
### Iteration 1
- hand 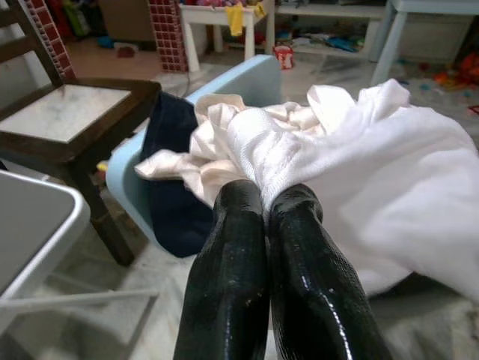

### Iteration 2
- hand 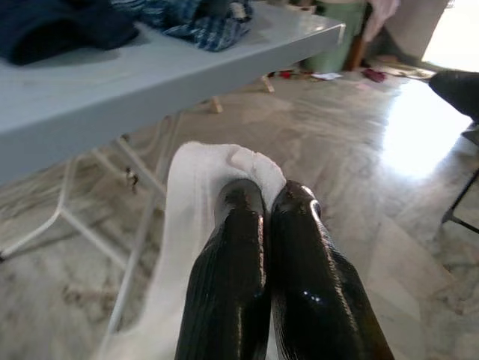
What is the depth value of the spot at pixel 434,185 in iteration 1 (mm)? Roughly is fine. Approximately 182 millimetres
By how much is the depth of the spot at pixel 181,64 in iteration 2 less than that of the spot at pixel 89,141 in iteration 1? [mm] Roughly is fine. 380 millimetres
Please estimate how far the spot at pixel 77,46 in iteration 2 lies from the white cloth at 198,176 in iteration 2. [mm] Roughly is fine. Approximately 356 millimetres
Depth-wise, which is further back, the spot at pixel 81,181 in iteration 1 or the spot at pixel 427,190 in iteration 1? The spot at pixel 81,181 in iteration 1
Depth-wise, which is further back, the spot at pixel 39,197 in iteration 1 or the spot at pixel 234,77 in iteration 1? The spot at pixel 39,197 in iteration 1
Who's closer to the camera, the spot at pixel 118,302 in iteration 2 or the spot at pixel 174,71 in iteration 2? The spot at pixel 174,71 in iteration 2
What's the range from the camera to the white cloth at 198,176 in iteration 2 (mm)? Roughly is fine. Approximately 110 millimetres
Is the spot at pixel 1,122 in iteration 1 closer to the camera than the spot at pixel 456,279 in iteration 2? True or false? True
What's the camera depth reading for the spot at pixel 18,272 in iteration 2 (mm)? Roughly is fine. Approximately 920 millimetres
